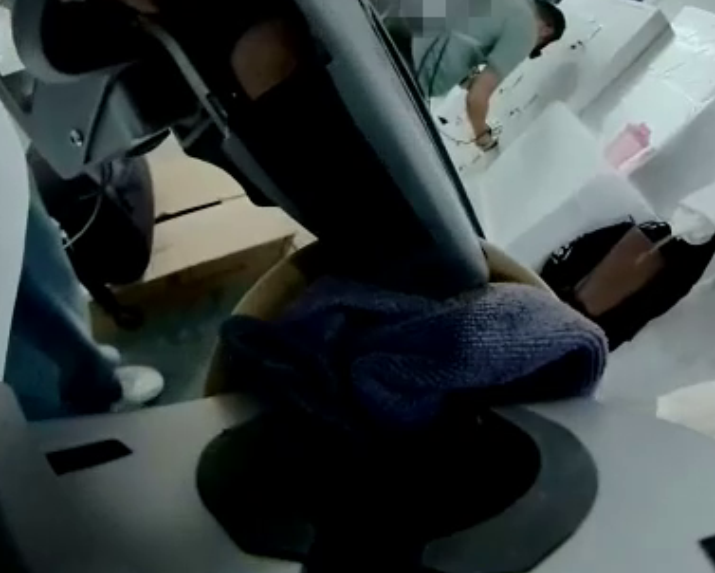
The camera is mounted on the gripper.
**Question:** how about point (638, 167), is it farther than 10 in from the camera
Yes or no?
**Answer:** yes

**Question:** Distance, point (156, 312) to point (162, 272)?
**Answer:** 6.8 in

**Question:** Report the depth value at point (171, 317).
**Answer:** Depth: 33.1 in.

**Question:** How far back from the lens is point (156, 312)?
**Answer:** That's 32.1 in.

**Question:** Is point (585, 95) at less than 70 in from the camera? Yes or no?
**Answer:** yes

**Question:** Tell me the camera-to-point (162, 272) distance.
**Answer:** Around 28.4 in.

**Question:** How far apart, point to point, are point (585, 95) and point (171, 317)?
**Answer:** Roughly 66.8 in.

